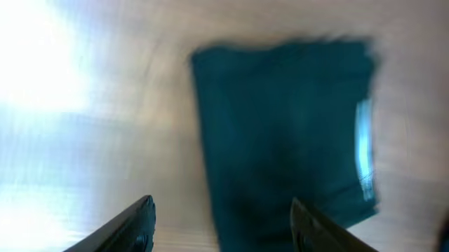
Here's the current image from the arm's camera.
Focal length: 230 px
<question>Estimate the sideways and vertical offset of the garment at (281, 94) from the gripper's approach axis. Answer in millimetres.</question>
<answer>Right by 78 millimeters, down by 25 millimeters.</answer>
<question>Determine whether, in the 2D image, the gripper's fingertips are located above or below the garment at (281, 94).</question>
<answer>Below.</answer>
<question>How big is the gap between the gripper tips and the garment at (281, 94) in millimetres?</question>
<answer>244 millimeters.</answer>
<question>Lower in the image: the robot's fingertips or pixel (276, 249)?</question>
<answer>Pixel (276, 249).</answer>
